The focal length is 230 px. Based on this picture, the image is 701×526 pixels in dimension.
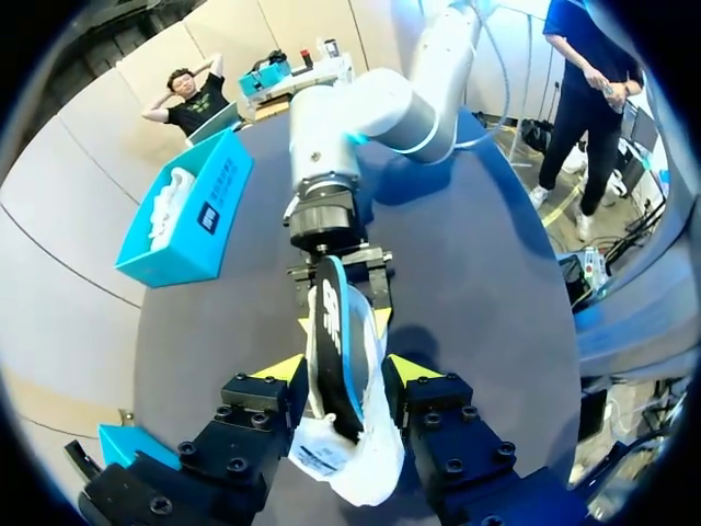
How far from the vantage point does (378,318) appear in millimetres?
261

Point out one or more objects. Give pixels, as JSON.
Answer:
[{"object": "insole", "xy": [331, 329]}]

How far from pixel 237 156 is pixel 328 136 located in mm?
371

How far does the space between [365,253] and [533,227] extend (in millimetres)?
324

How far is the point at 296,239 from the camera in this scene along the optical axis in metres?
0.23

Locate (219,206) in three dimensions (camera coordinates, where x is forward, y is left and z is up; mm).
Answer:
(441, 284, 136)

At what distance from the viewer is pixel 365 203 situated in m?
0.41

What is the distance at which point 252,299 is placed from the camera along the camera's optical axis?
0.38 metres

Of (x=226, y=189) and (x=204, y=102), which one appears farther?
(x=204, y=102)

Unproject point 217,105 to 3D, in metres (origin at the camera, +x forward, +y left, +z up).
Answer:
(1.193, 0.970, 1.205)

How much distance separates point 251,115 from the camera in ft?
4.45

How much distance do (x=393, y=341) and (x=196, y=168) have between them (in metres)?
0.71

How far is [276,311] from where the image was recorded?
36.1cm

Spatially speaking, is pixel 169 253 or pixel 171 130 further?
pixel 171 130

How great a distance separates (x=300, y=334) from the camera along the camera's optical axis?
1.098 ft

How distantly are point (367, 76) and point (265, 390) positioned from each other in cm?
32.4

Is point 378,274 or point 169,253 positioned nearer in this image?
point 378,274

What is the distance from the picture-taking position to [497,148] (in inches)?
16.22
